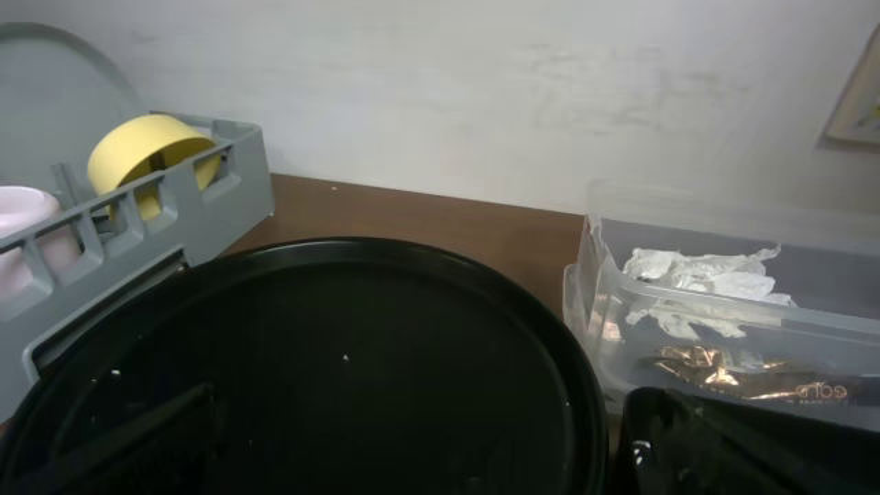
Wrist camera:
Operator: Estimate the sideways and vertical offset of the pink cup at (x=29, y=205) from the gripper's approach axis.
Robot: left by 282 mm / down by 30 mm
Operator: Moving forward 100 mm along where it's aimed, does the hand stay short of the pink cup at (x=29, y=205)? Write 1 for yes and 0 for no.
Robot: 1
